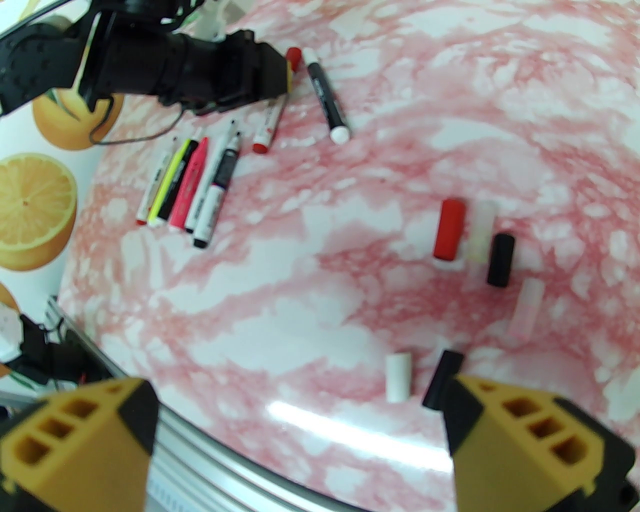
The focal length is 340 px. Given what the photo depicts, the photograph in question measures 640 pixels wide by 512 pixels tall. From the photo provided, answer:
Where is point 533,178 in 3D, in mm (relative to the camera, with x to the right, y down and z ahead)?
(159, -43, 181)

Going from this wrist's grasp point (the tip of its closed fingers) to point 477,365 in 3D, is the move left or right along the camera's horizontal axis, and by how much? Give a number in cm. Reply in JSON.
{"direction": "right", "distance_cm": 10.5}

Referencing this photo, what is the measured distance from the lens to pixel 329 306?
0.238m

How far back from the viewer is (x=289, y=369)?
0.782 ft

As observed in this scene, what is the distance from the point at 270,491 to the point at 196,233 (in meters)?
0.250

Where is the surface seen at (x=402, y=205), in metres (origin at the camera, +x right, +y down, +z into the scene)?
(0.073, -0.026, 0.231)

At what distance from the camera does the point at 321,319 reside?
0.237 m

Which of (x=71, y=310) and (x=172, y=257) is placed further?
(x=71, y=310)

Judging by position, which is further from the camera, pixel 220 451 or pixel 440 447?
pixel 220 451

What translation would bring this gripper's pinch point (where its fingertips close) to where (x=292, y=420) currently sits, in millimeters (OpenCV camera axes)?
(-8, 85, 133)

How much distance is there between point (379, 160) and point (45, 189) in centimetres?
73.1

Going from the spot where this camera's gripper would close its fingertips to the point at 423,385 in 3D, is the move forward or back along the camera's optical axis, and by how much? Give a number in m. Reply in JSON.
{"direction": "forward", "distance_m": 0.095}

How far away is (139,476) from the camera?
0.070 m

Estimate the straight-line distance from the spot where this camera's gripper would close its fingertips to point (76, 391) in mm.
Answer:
69

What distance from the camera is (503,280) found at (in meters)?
0.169

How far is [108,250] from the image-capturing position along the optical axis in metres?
0.455

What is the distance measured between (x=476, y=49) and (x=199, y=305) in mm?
356

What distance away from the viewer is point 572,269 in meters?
0.152

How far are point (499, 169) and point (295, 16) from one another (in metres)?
0.360

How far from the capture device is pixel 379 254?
22.9 centimetres

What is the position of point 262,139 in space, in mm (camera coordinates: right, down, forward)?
(-37, -98, 313)

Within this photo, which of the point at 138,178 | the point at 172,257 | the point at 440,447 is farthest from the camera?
the point at 138,178

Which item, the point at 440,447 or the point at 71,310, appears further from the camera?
the point at 71,310

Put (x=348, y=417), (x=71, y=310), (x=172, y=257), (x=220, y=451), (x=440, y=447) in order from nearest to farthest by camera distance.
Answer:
1. (x=440, y=447)
2. (x=348, y=417)
3. (x=220, y=451)
4. (x=172, y=257)
5. (x=71, y=310)

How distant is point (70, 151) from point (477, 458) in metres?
0.861

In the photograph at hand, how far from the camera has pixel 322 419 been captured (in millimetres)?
212

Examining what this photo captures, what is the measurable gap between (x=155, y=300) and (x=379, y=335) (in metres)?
0.258
